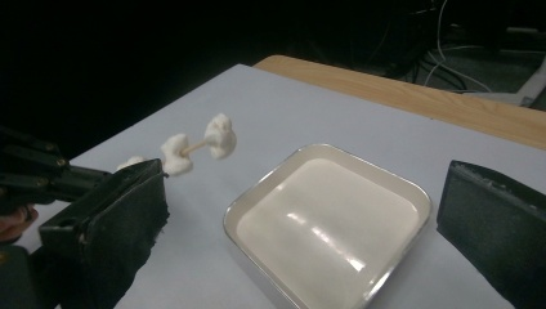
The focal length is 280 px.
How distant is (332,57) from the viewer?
144.1cm

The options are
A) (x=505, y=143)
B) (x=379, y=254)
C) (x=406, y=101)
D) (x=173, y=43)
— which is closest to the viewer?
(x=379, y=254)

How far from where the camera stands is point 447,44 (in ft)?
5.453

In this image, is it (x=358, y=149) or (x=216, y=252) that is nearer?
(x=216, y=252)

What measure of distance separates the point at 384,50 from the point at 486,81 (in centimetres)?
50.5

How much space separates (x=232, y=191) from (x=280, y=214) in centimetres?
7.0

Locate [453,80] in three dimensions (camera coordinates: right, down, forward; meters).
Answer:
(0.921, -0.375, 1.412)

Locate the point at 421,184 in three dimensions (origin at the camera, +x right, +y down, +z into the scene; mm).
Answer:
(146, 30, 272)

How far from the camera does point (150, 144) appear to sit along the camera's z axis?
0.436 m

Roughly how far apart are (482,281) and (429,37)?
5.633ft

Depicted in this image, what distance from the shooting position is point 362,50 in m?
1.467

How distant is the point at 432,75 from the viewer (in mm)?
1482

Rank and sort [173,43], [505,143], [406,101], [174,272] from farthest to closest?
[173,43] → [406,101] → [505,143] → [174,272]

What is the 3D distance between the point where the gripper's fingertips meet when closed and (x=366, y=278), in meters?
0.153

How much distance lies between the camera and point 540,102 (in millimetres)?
1171

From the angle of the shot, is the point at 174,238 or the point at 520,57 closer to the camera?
the point at 174,238

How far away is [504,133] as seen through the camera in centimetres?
31.6

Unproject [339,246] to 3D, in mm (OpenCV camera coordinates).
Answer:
(58, 80, 243)

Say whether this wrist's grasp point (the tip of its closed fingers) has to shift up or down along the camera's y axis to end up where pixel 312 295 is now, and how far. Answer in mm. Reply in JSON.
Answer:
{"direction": "down", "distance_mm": 104}

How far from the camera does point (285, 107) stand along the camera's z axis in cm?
42.9

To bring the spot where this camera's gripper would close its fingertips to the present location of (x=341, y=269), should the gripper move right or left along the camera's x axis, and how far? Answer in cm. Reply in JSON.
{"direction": "right", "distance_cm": 4.8}

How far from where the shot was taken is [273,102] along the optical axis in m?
0.446

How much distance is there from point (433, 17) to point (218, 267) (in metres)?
1.780

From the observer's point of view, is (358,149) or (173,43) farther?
(173,43)

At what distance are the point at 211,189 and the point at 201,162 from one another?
0.058 m

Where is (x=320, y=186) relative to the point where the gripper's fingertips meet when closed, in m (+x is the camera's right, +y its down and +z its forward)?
(0.042, 0.027, 0.185)

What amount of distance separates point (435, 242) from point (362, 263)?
6.3 centimetres
